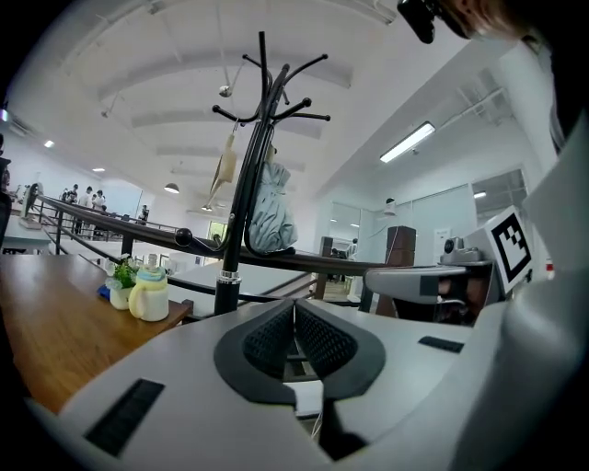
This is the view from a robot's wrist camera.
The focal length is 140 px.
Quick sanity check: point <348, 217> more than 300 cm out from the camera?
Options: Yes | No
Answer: Yes
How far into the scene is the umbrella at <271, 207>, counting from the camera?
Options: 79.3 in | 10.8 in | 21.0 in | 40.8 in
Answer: 10.8 in
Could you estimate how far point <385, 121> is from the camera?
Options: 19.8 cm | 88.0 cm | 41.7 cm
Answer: 88.0 cm
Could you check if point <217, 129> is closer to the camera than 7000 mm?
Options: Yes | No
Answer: Yes
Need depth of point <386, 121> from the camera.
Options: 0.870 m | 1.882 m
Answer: 0.870 m
